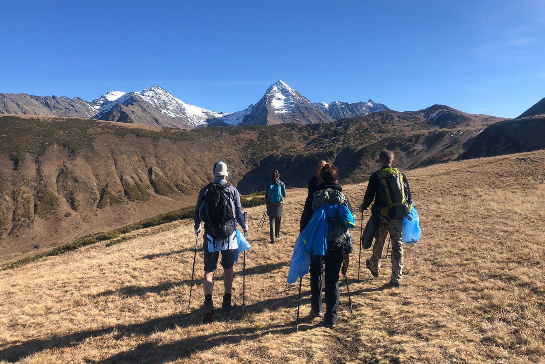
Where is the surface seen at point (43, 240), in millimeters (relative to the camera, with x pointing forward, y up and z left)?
(77938, -17495, 68741)

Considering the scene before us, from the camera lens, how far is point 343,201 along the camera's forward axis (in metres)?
5.34

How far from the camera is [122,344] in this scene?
18.9 feet

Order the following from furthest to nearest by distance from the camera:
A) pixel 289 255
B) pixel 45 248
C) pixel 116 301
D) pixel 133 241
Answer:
pixel 45 248
pixel 133 241
pixel 289 255
pixel 116 301

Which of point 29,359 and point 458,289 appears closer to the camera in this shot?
point 29,359

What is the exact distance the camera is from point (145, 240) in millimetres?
19359

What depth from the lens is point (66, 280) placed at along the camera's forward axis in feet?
36.1

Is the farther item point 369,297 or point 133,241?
point 133,241

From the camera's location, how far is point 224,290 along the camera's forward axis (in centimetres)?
754

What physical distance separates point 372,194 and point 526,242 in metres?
5.98

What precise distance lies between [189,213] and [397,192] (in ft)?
90.9

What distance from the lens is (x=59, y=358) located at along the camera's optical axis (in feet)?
17.9

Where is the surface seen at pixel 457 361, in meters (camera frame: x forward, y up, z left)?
(4.04, -2.79, -2.88)

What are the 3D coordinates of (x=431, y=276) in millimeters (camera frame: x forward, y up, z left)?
(7566, -2754, -4635)

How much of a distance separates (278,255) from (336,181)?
21.0 feet

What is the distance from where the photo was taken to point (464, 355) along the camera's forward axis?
416cm

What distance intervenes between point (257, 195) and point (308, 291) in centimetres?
2866

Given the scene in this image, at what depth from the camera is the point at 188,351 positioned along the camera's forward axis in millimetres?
5156

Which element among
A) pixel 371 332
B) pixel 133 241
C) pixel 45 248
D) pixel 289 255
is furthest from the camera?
pixel 45 248

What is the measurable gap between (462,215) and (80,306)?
17.1 metres

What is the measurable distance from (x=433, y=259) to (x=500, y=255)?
1.80 meters

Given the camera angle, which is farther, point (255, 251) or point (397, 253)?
point (255, 251)

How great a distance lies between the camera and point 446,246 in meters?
9.73
